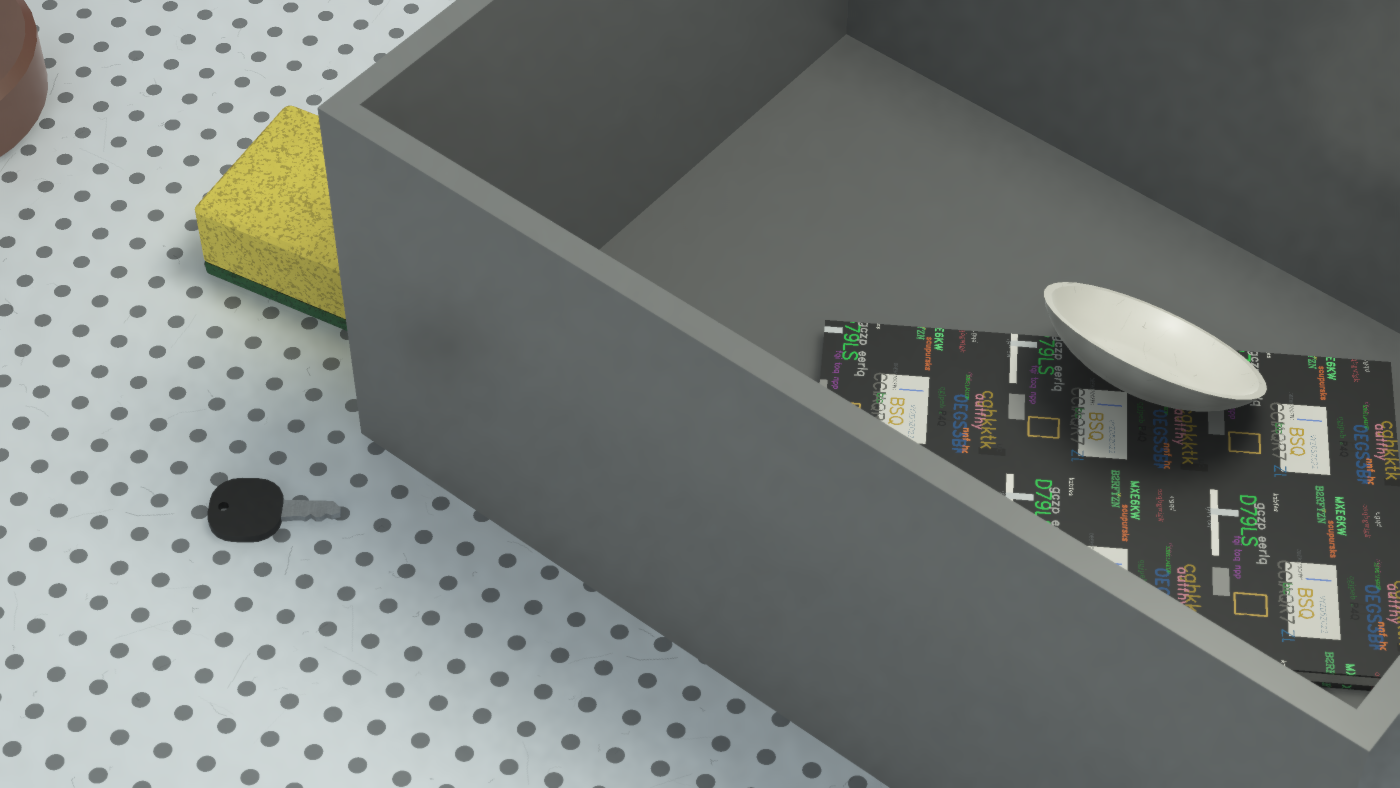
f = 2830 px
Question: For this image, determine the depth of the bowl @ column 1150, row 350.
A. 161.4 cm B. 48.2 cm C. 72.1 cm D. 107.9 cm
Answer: D. 107.9 cm

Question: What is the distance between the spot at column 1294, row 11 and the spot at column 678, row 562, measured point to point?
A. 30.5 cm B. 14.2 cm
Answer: A. 30.5 cm

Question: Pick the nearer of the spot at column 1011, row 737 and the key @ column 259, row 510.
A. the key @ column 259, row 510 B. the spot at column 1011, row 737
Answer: B. the spot at column 1011, row 737

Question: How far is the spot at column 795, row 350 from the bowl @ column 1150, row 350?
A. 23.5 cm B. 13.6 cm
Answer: B. 13.6 cm

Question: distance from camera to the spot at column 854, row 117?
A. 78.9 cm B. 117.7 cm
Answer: B. 117.7 cm

